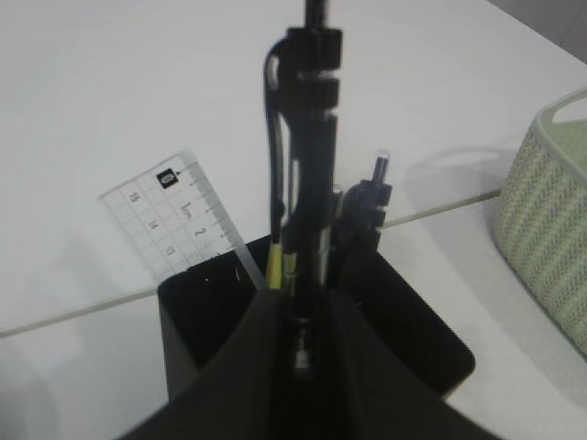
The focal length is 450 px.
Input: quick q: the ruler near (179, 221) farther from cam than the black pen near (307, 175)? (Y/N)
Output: Y
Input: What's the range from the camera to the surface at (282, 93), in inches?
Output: Approximately 3.5 inches
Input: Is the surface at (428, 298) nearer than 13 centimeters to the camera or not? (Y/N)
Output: N
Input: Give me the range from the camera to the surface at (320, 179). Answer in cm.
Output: Approximately 9.5 centimeters
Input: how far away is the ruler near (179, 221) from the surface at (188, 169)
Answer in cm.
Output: Approximately 1.6 centimeters
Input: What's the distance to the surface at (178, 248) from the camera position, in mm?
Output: Approximately 139 millimeters
